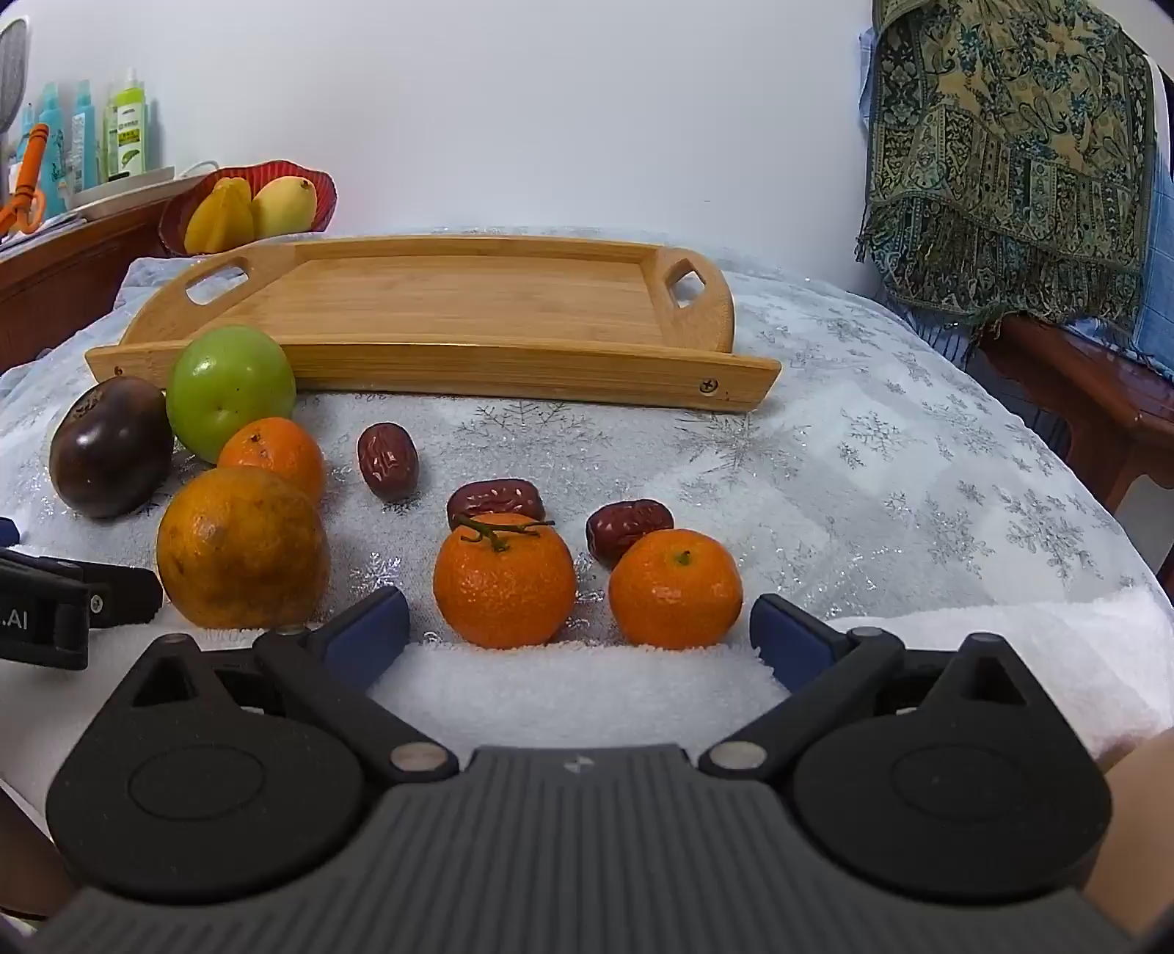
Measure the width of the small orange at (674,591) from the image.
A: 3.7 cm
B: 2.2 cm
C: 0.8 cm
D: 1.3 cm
A

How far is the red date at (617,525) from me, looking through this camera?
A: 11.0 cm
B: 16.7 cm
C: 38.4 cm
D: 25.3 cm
B

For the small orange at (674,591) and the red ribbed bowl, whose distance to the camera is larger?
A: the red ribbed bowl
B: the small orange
A

